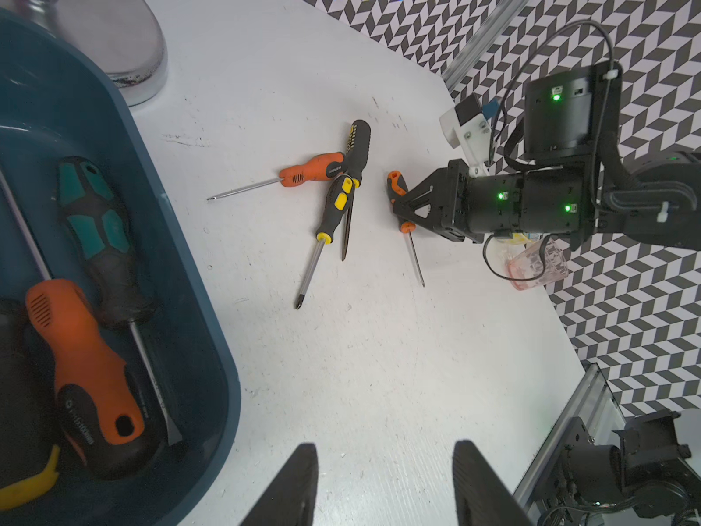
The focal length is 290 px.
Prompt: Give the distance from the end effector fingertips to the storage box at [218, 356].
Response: Something like 92 mm.

